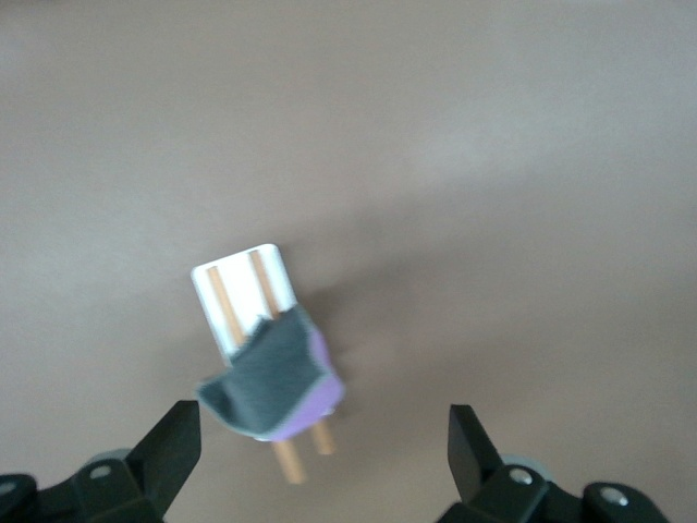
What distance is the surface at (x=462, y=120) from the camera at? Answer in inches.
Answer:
About 22.9in from the camera.
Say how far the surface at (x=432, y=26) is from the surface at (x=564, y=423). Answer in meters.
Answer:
~0.616m
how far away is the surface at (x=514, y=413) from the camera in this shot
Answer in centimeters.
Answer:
The depth is 63.2cm.
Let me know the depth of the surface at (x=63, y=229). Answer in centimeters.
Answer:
48.1cm.
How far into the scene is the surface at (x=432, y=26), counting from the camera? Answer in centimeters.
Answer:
I'd estimate 56.4cm.
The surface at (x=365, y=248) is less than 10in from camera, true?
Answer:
no
